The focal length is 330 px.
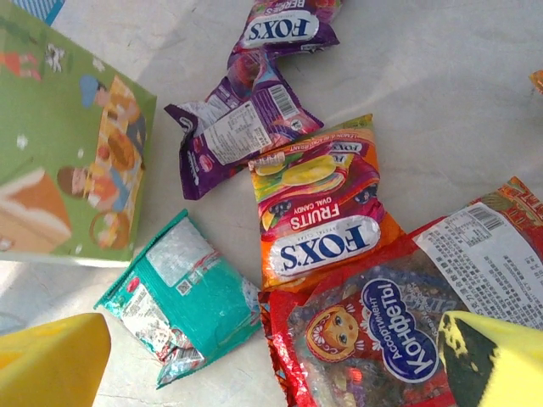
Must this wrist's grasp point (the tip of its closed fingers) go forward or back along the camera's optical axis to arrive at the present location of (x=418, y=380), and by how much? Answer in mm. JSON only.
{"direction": "forward", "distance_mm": 115}

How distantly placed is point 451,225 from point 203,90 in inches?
12.83

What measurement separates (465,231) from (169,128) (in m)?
0.349

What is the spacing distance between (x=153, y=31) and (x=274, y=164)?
326 millimetres

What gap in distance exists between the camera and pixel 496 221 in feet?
0.773

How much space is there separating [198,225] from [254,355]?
147 millimetres

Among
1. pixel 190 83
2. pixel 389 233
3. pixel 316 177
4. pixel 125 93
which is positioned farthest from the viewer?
pixel 190 83

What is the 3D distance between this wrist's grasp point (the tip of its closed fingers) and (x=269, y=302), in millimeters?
195

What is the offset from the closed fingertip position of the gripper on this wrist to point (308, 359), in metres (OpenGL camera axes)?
(0.028, -0.075, -0.144)

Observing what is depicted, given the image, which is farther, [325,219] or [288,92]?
[288,92]

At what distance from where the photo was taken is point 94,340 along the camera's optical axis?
86 mm

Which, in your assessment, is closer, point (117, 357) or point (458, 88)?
point (458, 88)

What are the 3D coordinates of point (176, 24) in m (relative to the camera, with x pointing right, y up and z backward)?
(-0.133, 0.264, -0.483)

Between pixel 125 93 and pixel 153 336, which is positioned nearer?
pixel 153 336

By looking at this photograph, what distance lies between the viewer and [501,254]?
22.4 cm

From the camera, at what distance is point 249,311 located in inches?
11.72

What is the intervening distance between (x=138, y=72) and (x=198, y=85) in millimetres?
116

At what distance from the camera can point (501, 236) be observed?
0.230 m

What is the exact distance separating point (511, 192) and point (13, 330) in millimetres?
558

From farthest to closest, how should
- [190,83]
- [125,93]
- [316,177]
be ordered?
[190,83]
[125,93]
[316,177]

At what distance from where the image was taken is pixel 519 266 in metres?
0.219

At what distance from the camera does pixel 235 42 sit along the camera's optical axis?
1.412 feet

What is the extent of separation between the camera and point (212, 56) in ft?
1.436

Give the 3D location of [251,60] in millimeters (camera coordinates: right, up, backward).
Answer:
(-17, 152, -350)

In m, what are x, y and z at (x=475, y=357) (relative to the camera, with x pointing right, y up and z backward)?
(0.049, -0.036, -0.077)

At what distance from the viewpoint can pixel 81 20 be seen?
0.574 m

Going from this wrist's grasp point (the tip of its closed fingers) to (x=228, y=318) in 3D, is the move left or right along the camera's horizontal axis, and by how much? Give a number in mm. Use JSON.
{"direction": "left", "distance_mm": 36}
